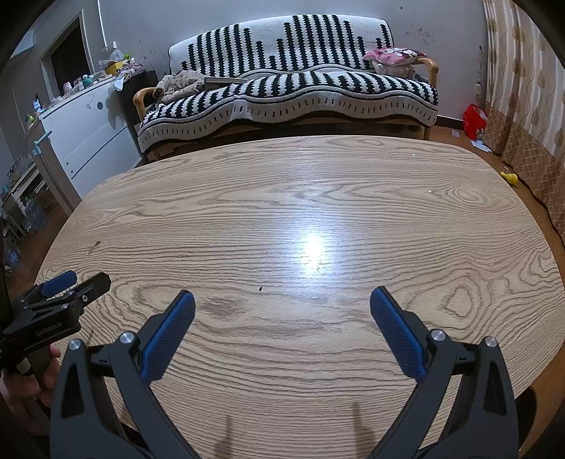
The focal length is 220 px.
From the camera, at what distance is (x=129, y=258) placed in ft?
0.881

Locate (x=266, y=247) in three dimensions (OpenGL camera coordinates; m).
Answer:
(-0.020, -0.018, -0.253)

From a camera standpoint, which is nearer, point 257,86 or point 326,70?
point 257,86

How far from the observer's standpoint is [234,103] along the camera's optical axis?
0.836 m

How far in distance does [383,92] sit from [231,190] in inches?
35.39

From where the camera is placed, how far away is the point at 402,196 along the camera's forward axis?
282 millimetres

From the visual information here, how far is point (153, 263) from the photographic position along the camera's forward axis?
0.257 m

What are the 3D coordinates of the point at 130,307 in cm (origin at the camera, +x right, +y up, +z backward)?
(-19.5, -9.6, -21.3)

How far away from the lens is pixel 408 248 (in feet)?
0.735

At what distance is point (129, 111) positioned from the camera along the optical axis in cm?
119.3

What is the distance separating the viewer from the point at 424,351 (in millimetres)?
54

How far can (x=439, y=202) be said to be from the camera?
0.265m

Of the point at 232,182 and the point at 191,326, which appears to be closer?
the point at 191,326

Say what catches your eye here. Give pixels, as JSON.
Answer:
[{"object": "red bag", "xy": [475, 122]}, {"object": "curtain", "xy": [523, 88]}]

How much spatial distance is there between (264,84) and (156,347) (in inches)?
41.95

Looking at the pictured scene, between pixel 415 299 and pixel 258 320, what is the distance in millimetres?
158

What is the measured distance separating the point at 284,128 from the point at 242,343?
960 millimetres

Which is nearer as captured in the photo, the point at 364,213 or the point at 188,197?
the point at 364,213
